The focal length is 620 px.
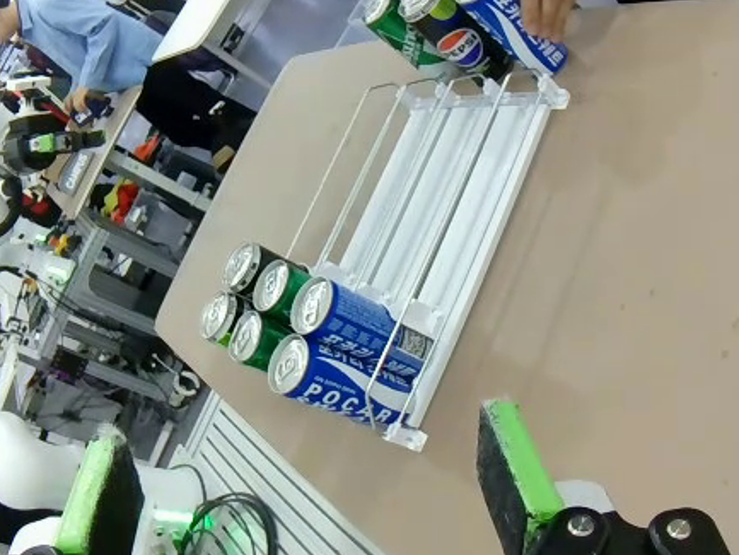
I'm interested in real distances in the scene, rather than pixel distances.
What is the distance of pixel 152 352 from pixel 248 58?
2.436 metres

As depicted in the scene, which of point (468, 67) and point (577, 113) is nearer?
point (577, 113)

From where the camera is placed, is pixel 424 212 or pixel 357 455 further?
pixel 424 212

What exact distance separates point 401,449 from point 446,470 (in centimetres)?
6.0

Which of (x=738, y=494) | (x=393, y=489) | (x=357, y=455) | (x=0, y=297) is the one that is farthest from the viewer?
(x=0, y=297)

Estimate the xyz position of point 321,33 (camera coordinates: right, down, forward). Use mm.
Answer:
(-283, -1470, 3538)

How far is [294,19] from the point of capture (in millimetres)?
3987

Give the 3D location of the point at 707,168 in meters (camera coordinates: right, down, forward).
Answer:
(0.277, -0.088, 0.451)

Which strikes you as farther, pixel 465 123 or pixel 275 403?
pixel 275 403

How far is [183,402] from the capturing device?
2.831 m

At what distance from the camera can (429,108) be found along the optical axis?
744 millimetres

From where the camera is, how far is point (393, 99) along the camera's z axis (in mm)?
834

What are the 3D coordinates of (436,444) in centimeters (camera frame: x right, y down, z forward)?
(6.1, 15.1, 54.7)

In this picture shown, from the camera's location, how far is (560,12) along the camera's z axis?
544mm

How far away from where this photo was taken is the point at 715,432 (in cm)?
37.2

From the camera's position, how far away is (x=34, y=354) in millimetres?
2533

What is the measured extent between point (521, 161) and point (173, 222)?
336.9 cm

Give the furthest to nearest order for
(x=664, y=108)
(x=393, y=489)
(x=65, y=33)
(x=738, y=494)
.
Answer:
1. (x=65, y=33)
2. (x=393, y=489)
3. (x=664, y=108)
4. (x=738, y=494)

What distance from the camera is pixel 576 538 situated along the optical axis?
93 mm

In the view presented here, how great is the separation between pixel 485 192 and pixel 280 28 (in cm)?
391.1

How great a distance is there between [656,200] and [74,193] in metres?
2.440

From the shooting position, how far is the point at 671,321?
0.430 m

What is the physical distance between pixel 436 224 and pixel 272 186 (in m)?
0.411
